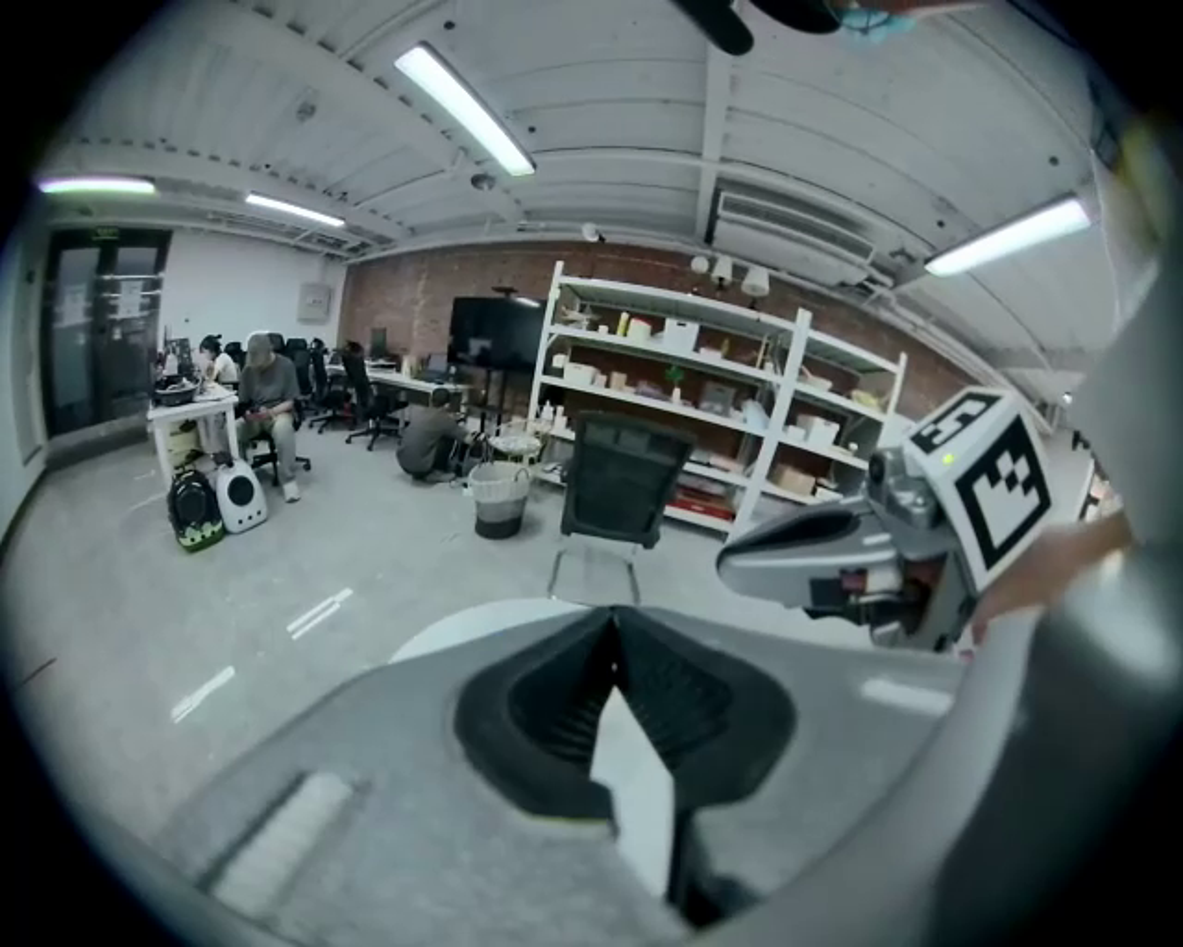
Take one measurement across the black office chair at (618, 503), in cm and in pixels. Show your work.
Actual span ≈ 46.8 cm
Opposite edges: (565, 484), (663, 519)
Apparent span = sqrt((663 - 565)^2 + (519 - 484)^2) = 104 px
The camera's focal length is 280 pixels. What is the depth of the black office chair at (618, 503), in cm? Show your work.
Distance from the camera = focal length * actual span / apparent span = 280 * 46.8 / 104 = 126.0 cm
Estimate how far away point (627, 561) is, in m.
1.752
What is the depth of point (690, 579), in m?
1.692
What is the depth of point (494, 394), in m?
2.907
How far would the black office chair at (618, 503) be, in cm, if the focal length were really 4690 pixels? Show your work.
Distance from the camera = focal length * actual span / apparent span = 4690 * 46.8 / 104 = 2110.5 cm
